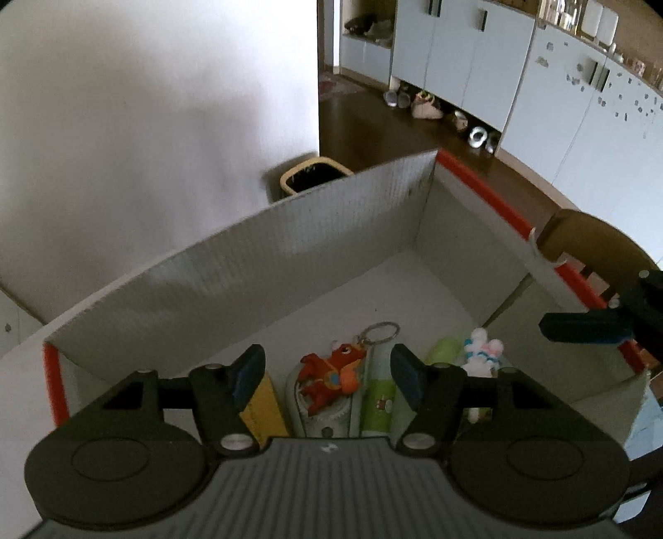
Q1. Give a pixel on any box, and its distance along the optical axis in millimetres.
A1. x=257, y=253, 168 millimetres

Q2. Please report the distance between the lens and point x=394, y=65. Measure in millimetres.
A2. 1821 millimetres

